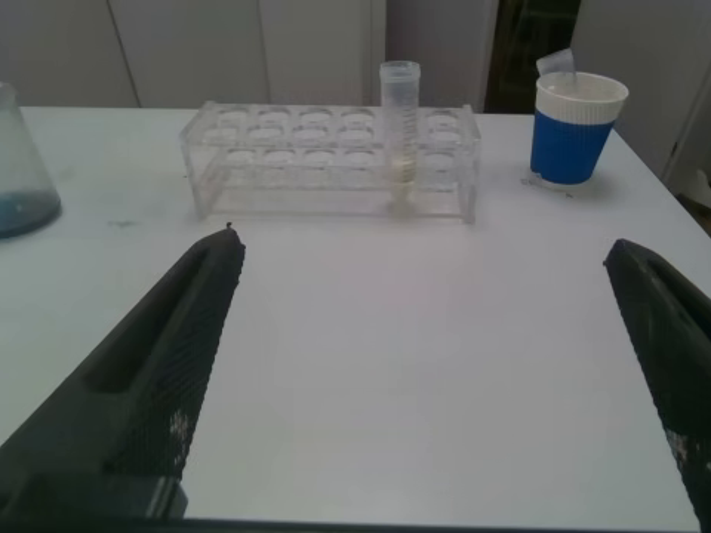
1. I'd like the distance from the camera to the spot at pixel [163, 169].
Roughly 50cm.
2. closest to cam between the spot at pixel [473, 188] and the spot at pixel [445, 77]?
The spot at pixel [473, 188].
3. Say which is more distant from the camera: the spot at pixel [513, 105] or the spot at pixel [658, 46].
The spot at pixel [513, 105].
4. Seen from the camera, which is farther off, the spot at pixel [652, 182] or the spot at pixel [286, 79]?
The spot at pixel [286, 79].
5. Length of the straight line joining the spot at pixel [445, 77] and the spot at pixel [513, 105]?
Roughly 140cm.
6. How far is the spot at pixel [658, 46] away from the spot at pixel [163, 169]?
Roughly 145cm.
